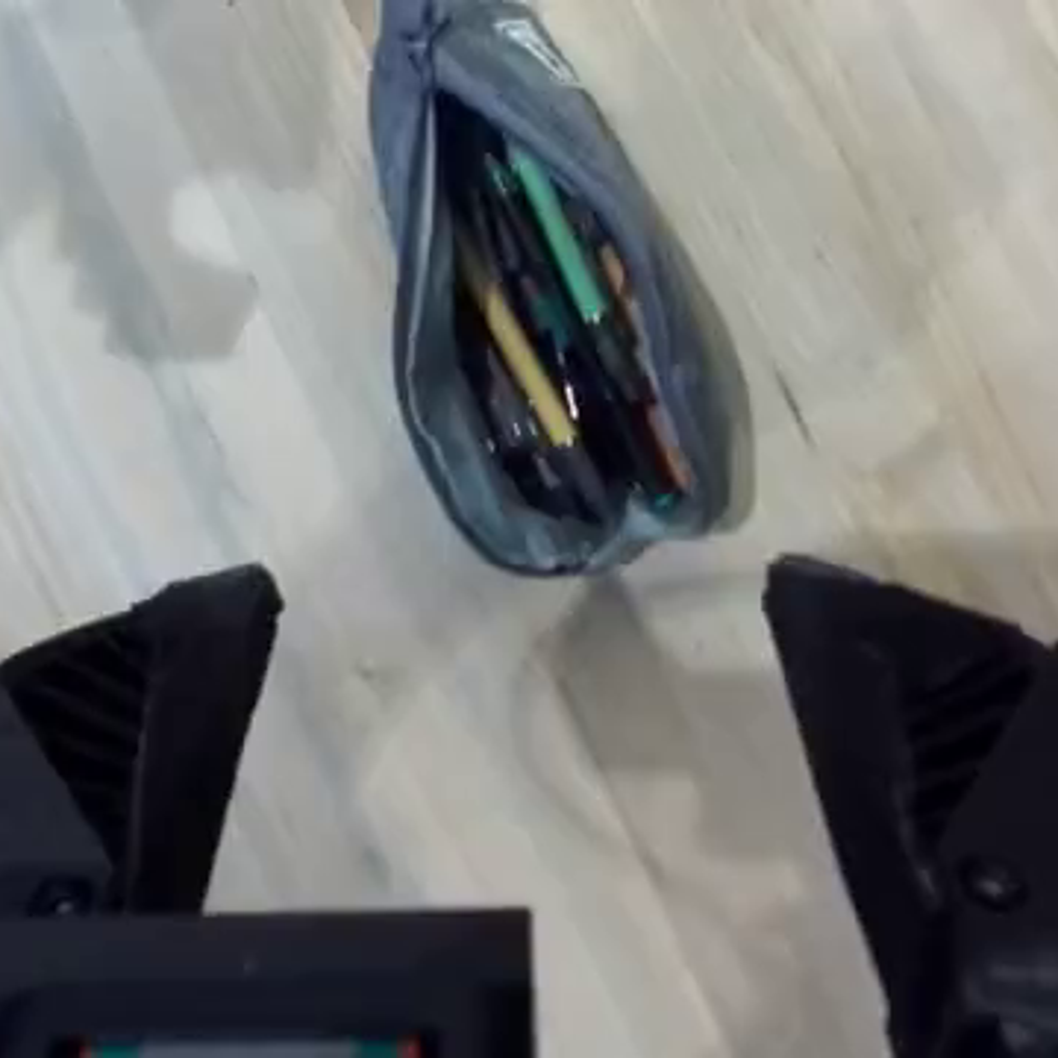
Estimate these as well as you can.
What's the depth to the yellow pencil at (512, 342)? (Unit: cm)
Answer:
39.9
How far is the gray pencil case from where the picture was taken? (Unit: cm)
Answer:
34.8
